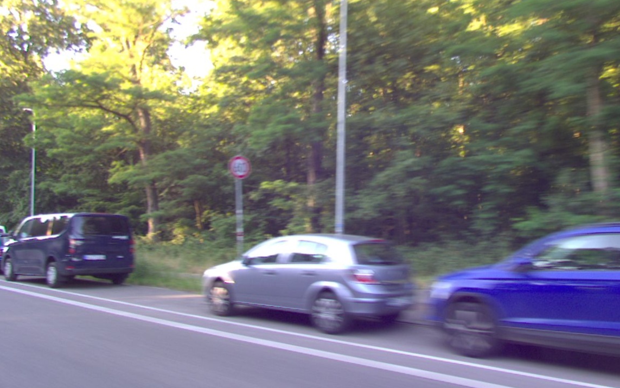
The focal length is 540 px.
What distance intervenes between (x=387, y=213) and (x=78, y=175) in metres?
23.5

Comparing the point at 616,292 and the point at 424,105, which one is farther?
the point at 424,105

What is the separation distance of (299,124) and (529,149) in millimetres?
7148

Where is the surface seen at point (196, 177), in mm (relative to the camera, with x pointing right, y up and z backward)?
(-5698, 809, -27943)

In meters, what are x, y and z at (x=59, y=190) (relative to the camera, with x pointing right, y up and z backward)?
(-14.15, 0.16, -31.84)

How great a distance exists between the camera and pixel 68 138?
3005 cm

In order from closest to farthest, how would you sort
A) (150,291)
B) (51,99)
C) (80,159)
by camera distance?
(150,291) < (51,99) < (80,159)

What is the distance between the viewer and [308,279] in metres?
8.19

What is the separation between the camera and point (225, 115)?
28259 mm

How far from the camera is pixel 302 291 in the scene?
8223 millimetres

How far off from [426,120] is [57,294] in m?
11.0

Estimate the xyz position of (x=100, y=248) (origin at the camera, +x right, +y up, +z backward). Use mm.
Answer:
(-5546, -1417, -14779)

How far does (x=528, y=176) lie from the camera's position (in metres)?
15.5

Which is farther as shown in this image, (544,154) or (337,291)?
(544,154)

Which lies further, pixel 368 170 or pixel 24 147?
pixel 24 147

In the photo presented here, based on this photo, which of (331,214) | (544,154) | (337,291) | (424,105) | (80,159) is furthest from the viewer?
(80,159)

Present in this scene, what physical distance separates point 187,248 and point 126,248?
33.3 feet

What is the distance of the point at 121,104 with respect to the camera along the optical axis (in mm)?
26709

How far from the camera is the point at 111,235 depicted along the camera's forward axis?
49.1 feet

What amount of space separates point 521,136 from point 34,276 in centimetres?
1531

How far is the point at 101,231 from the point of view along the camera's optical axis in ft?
48.8

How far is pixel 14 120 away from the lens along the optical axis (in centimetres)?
3555

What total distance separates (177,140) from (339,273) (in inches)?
947
